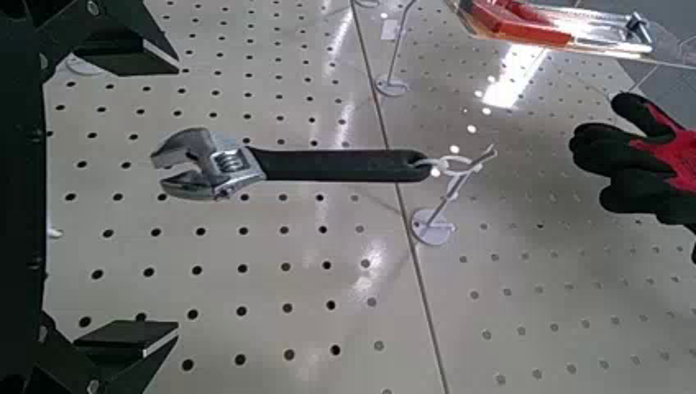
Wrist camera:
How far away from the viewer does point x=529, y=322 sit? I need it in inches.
10.4 inches

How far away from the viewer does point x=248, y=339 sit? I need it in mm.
217 millimetres

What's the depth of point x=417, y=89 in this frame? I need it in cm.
39.3 centimetres

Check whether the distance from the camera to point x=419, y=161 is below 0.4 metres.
Yes

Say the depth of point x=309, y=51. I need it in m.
0.390 metres

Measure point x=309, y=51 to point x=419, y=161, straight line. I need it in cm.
24.6 centimetres

